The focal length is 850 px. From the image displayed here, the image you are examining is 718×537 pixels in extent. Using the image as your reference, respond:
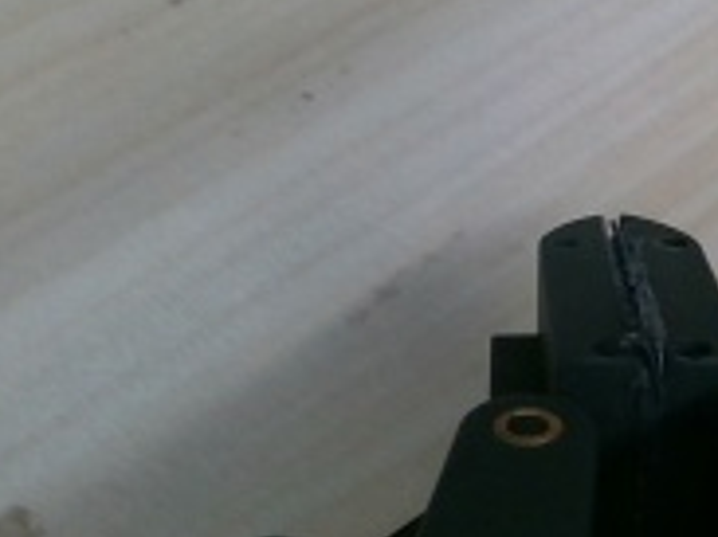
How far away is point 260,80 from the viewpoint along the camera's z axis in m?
0.138

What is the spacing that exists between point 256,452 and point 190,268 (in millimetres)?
28

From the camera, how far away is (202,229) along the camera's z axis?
13.2 centimetres

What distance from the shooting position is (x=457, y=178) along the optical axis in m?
0.131

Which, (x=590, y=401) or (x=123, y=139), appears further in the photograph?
(x=123, y=139)

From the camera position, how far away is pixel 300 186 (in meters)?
0.133

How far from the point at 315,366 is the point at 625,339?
0.057 metres

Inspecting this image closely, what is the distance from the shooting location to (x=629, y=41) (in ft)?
0.444

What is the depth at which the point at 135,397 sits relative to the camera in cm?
12.6

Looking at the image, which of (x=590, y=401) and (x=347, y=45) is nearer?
(x=590, y=401)

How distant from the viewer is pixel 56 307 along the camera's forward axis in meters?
0.131

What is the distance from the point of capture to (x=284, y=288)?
0.129 m

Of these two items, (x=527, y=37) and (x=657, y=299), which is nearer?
(x=657, y=299)

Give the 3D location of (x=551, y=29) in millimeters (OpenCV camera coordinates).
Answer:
(32, -40, 137)

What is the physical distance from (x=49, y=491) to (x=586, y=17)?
0.106 m

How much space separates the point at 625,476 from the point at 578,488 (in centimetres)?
1.6

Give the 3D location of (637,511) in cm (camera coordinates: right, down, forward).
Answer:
(2.6, 2.3, 7.6)

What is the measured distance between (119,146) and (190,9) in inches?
0.99

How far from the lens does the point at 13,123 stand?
0.455 feet

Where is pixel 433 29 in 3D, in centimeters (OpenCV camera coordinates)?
(1.2, -3.9, 13.8)
